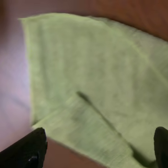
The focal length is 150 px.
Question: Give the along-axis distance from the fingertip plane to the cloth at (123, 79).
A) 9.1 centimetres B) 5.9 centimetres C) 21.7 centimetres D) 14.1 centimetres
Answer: D

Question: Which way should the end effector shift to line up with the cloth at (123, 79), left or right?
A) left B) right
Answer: B

